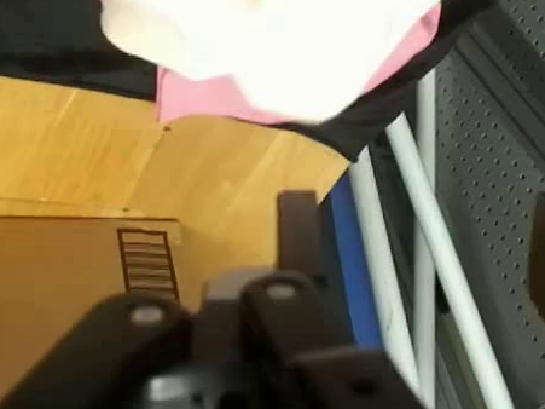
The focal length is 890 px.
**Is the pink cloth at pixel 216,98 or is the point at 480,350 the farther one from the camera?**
My answer is the point at 480,350.

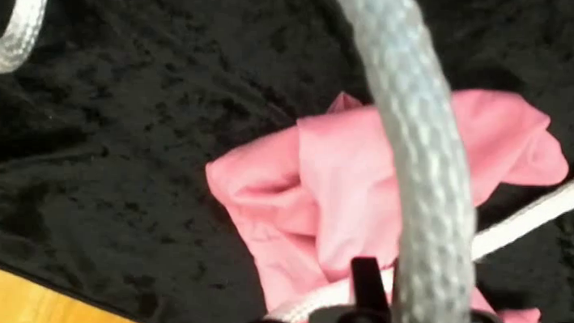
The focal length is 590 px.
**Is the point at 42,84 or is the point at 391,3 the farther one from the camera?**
My answer is the point at 42,84.

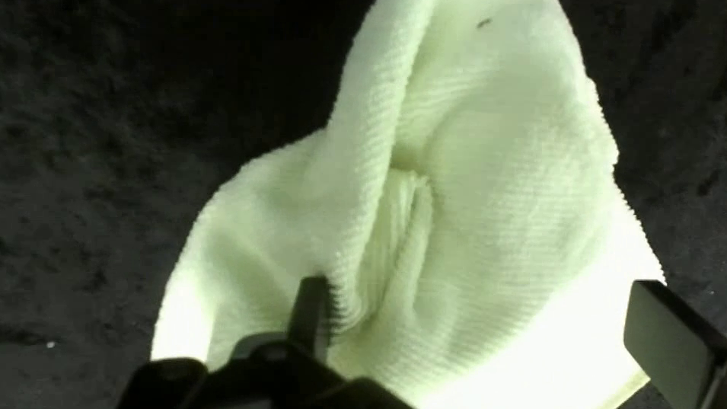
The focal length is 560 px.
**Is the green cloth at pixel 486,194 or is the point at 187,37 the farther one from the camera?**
My answer is the point at 187,37.

